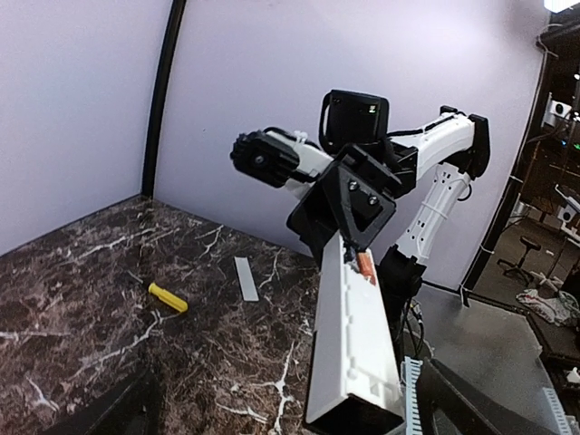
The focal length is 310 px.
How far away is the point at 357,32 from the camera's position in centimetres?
65.3

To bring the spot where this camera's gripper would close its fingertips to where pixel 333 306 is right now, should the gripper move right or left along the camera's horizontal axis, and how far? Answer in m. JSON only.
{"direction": "right", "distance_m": 0.020}

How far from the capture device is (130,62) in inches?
27.15

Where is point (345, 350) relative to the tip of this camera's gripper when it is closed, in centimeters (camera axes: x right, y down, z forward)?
(1.9, -0.9, 0.7)

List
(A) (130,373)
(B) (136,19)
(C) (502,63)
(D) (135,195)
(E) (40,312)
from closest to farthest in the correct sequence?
(A) (130,373) → (E) (40,312) → (C) (502,63) → (B) (136,19) → (D) (135,195)

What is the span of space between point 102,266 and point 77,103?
38.4cm

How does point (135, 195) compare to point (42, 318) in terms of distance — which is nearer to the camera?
point (42, 318)

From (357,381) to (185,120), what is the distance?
35.59 inches

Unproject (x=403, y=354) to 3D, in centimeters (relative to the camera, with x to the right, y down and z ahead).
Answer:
(22.6, 25.4, 51.4)

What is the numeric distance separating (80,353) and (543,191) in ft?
3.382

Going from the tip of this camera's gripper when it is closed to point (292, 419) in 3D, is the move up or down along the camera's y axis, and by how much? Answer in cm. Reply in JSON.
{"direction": "down", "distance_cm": 21.3}

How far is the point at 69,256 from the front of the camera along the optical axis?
0.530 metres

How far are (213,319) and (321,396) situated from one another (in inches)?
17.67

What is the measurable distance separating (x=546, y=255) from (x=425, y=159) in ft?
14.579

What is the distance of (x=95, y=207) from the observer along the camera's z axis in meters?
0.757

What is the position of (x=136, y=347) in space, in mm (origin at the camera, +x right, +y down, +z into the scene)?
(-216, 190, 398)

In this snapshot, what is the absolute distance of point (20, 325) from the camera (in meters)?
0.342

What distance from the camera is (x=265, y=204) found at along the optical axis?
868 mm

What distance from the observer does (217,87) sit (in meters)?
0.803

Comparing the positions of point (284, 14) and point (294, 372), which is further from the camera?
point (284, 14)

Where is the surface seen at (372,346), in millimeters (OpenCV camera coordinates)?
(34, 48, 107)

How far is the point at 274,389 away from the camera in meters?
0.398

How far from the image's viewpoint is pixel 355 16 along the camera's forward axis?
64.0 cm

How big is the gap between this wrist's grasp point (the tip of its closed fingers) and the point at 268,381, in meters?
0.368

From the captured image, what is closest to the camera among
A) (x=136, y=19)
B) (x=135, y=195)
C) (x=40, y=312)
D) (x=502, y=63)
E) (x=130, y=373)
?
(x=130, y=373)

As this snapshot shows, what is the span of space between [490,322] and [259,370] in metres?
0.632

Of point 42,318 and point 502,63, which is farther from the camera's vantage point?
point 502,63
